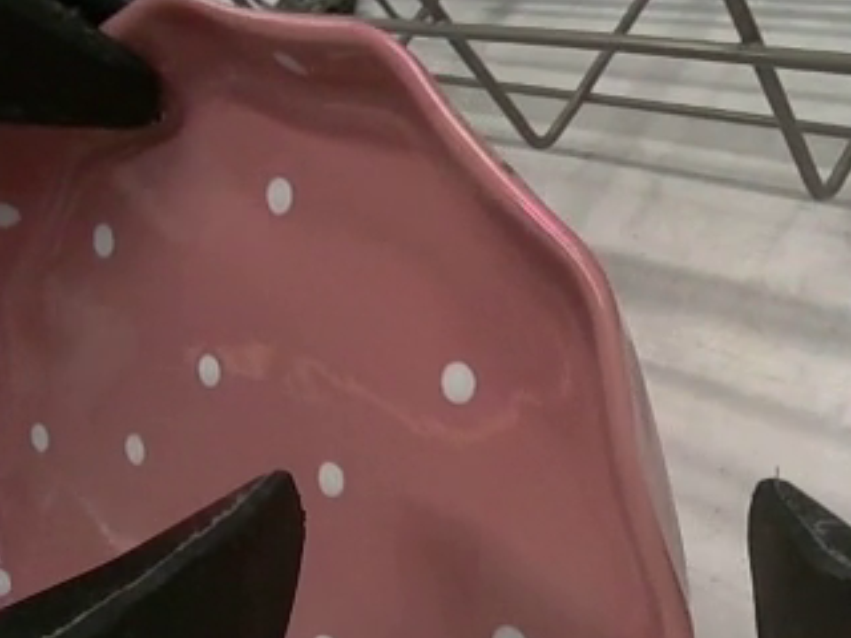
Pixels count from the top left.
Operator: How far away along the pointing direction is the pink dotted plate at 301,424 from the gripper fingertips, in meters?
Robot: ~0.030 m
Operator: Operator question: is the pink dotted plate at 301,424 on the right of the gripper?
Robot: no
